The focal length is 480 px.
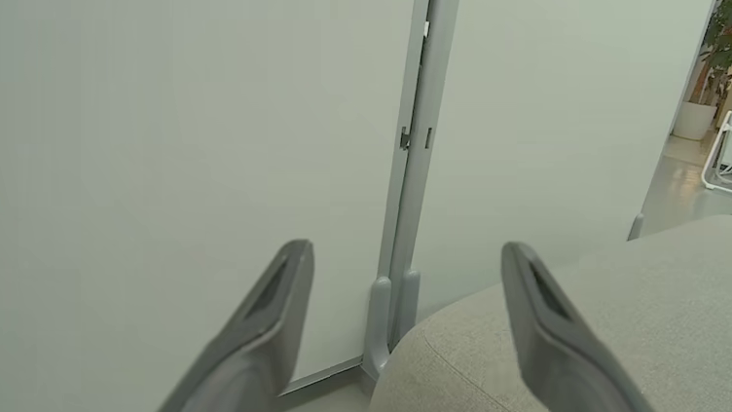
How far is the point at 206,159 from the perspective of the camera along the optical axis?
22.26 inches

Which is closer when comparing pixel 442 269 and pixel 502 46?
pixel 502 46

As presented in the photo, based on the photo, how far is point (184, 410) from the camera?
6.5 centimetres

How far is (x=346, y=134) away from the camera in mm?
677

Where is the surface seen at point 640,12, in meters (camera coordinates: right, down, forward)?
(0.614, -0.434, 1.029)

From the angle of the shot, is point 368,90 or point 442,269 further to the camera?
point 442,269

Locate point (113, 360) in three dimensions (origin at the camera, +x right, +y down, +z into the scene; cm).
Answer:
(-30.5, 18.8, 57.7)

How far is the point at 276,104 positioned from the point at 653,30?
97.5 centimetres

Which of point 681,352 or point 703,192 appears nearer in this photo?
point 681,352

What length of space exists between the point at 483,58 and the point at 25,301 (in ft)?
2.325

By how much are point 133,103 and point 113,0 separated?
97mm

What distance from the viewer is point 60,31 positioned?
1.441 feet

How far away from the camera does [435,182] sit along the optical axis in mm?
822

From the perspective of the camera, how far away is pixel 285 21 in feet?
1.856

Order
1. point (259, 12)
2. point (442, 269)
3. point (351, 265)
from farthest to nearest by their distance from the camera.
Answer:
point (442, 269), point (351, 265), point (259, 12)

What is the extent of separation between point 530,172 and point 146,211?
0.745m

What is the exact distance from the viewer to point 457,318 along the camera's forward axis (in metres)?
0.532

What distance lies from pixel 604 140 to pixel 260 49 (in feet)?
2.991

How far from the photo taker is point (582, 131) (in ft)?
3.473

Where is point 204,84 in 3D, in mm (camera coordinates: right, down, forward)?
(-175, -133, 535)

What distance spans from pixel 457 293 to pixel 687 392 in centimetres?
58.6

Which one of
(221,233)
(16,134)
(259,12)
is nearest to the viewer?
(16,134)

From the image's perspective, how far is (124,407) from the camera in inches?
23.88
